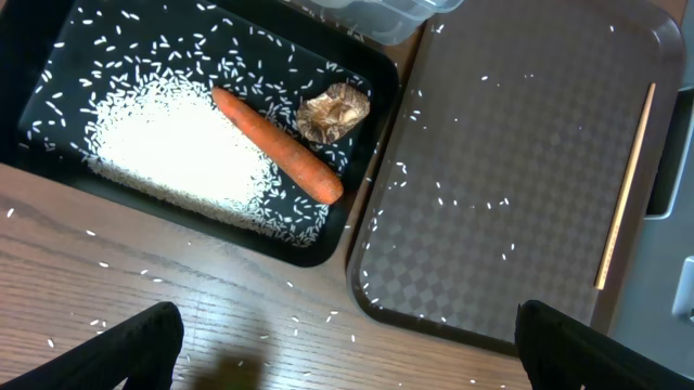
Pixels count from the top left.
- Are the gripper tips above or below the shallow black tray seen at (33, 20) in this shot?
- below
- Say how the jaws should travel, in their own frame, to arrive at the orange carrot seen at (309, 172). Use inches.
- left: 1.3in, then down: 1.5in, then forward: 7.8in
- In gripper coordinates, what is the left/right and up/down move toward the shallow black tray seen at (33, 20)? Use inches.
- left: 9.0in, then up: 3.0in
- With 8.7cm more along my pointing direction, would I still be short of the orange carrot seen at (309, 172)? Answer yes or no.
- yes
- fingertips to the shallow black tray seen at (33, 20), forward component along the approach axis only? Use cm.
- 21.1cm
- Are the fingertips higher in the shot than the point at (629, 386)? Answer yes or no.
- yes
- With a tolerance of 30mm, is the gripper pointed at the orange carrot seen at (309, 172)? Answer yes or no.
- no
